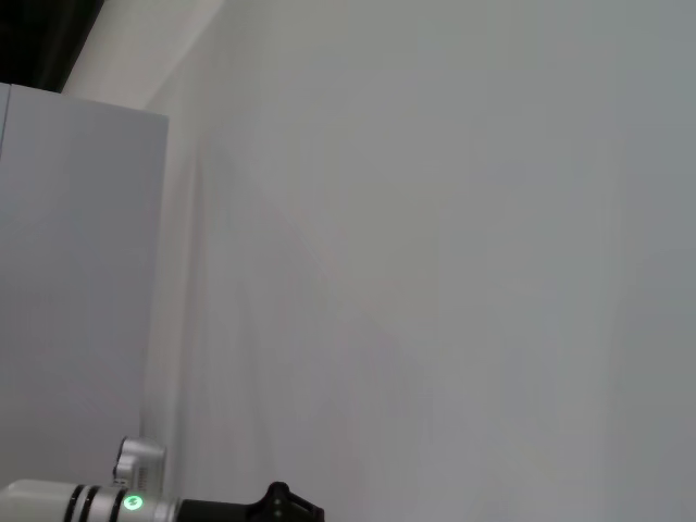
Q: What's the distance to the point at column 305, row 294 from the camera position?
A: Approximately 1091 mm
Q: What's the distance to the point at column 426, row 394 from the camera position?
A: Approximately 811 mm
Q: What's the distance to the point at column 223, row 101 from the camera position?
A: Approximately 1527 mm
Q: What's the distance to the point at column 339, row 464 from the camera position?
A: Approximately 954 mm
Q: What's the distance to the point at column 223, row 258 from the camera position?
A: Approximately 1423 mm
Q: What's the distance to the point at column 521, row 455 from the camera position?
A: Approximately 680 mm
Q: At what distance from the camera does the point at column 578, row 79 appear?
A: Approximately 667 mm
